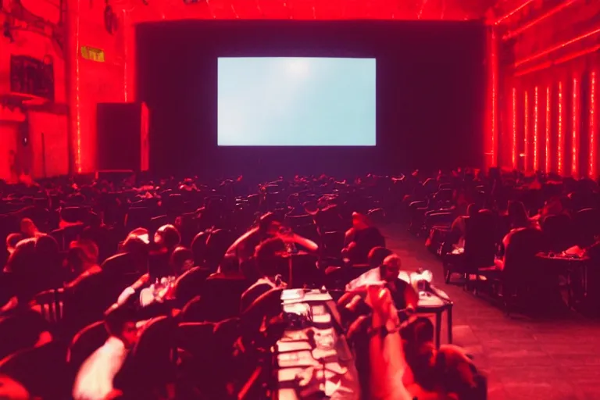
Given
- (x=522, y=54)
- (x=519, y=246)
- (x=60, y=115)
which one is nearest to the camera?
(x=519, y=246)

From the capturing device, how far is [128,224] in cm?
941

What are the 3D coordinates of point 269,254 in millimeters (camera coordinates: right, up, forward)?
(-229, -402, 5219)

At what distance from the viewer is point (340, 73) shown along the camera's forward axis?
2019cm

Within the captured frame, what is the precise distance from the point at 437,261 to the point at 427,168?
11162 millimetres

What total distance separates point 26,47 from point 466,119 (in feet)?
41.7

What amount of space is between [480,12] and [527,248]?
14.4 metres

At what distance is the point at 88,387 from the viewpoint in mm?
3086

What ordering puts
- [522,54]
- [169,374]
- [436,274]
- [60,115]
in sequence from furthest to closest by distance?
1. [522,54]
2. [60,115]
3. [436,274]
4. [169,374]

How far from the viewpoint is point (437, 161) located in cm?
2105

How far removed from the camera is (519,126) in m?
18.8

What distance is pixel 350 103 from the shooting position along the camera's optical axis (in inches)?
790

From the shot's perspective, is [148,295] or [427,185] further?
[427,185]

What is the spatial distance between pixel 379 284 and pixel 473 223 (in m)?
3.38

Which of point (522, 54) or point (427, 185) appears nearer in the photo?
point (427, 185)

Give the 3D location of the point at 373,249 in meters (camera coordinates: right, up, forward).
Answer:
(0.54, -0.36, 5.14)

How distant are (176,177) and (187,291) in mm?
16510

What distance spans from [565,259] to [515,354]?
1.25 m

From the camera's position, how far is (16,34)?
492 inches

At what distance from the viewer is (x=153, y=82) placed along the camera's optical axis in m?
20.6

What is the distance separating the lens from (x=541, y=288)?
23.3 ft

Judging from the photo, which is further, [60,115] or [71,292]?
[60,115]

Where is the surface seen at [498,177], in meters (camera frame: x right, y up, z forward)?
(4.33, 0.49, 15.41)
